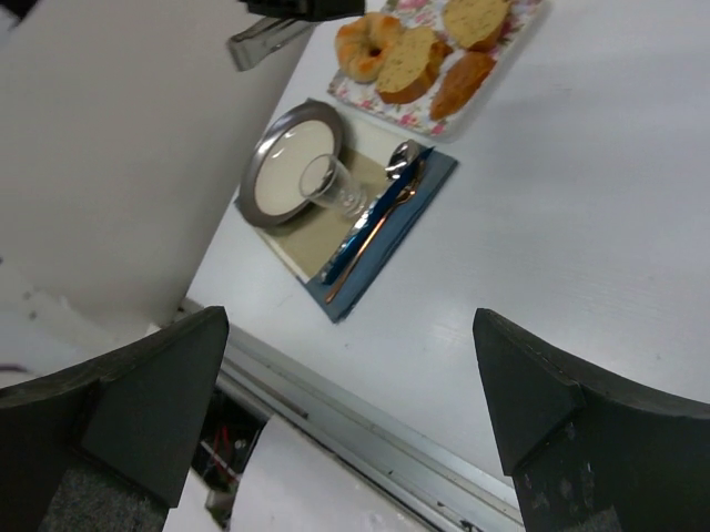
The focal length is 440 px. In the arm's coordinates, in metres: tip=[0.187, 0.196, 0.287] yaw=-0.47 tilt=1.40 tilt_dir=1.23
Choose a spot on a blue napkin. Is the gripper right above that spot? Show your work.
Blue napkin: at (439, 166)
Where the gripper would land: (574, 417)
Offset right in the picture ≈ -0.087 m
Offset up in the picture ≈ 0.289 m
Picture right, in the arm's axes = (cos(yaw), sin(yaw)) = (cos(-0.47), sin(-0.47)) = (0.892, -0.453)
Picture up, in the arm's axes = (-sin(yaw), cos(yaw)) = (0.453, 0.892)
Move = offset right * picture right + offset up * picture up = -0.087 * (0.892, -0.453) + 0.289 * (0.453, 0.892) = (0.053, 0.297) m
Target = tip + move = (0.187, 0.196) + (0.053, 0.297) = (0.240, 0.493) m
Length of the move = sqrt(0.053^2 + 0.297^2) = 0.302 m
Lined up (within 0.02 m)? 0.302 >= 0.02, so no
